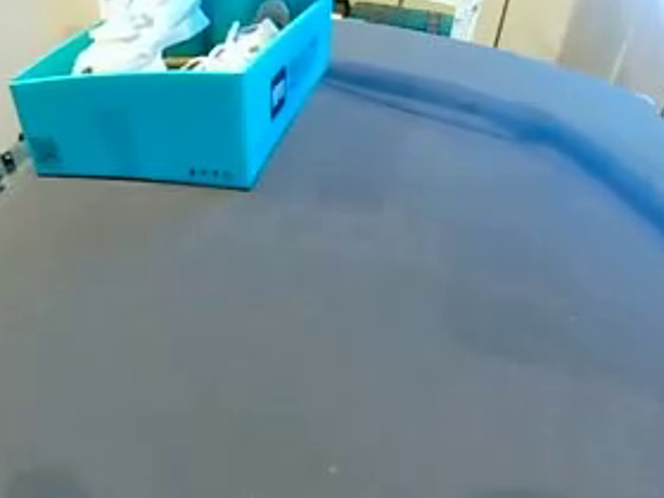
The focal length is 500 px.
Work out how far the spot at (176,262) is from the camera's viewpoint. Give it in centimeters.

45.8 centimeters, roughly.

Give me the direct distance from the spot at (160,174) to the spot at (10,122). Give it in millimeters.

Roughly 2002 millimeters in a straight line.

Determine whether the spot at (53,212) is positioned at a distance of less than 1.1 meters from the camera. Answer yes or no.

Yes

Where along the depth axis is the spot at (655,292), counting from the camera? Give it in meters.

Around 0.471 meters.

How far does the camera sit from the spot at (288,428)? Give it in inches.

It's 13.3 inches away.

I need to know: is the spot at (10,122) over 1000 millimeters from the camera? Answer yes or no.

Yes

